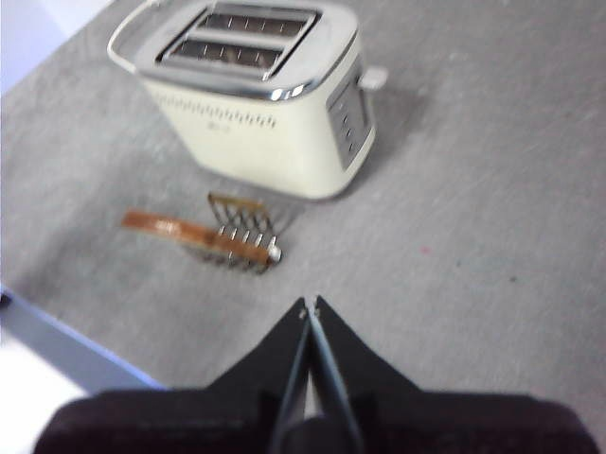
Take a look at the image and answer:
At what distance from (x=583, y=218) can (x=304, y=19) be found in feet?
1.164

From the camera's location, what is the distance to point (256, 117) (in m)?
0.427

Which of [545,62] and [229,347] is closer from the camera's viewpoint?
[229,347]

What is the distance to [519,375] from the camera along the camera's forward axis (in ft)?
1.229

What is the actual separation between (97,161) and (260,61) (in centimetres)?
40.1

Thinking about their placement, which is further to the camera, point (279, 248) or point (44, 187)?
point (44, 187)

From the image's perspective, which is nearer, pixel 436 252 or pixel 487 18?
pixel 436 252

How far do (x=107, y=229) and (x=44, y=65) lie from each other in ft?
1.815

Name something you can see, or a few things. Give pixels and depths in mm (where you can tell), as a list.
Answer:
- toaster (266,124): 428 mm
- rack (241,237)
- bread (162,226): 392 mm

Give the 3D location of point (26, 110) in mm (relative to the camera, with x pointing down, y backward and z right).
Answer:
(-224, -829, -549)

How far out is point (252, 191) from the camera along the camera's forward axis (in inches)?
22.66

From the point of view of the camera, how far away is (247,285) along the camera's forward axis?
49.4cm

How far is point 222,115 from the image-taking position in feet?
1.484

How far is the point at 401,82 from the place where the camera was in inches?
24.52

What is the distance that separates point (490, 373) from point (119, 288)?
0.429 m

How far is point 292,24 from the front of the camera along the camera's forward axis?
447 mm

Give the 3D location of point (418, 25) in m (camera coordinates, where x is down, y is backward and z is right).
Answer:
(-0.323, -0.690, 0.174)

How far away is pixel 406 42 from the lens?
2.204 feet
